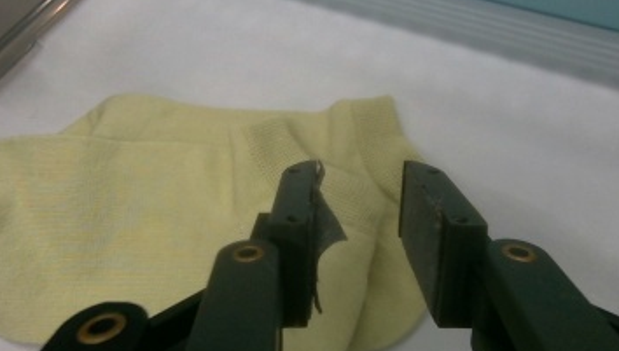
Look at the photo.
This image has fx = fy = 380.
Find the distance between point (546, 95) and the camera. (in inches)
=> 6
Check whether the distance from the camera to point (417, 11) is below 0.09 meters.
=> No
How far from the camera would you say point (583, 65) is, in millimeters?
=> 156
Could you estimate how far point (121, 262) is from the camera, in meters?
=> 0.15
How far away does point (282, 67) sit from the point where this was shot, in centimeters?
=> 18
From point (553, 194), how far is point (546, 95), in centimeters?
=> 5
